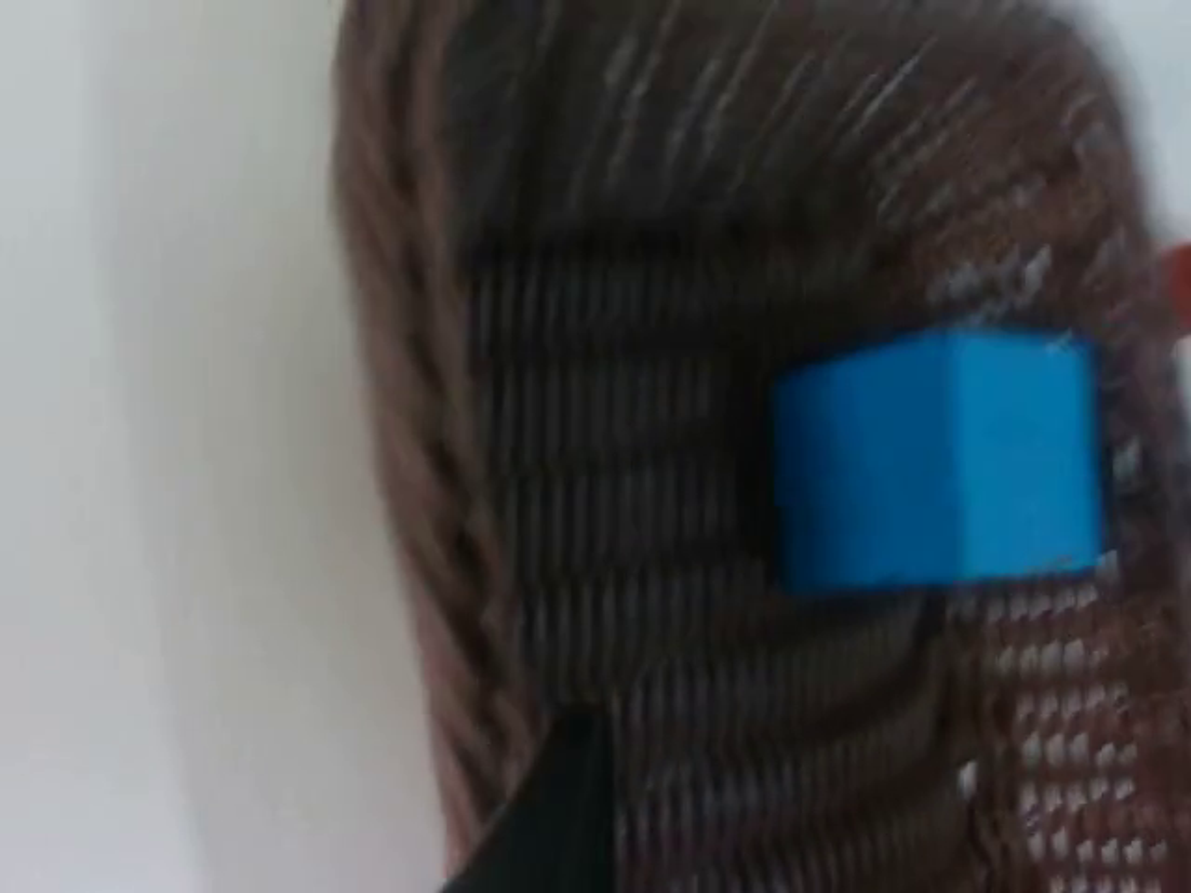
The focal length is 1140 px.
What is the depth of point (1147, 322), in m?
0.262
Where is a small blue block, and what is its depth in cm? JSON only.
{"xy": [936, 456], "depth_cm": 23.3}
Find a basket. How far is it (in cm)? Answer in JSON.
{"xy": [618, 209], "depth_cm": 25.7}
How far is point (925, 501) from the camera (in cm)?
23.5
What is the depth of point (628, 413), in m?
0.258
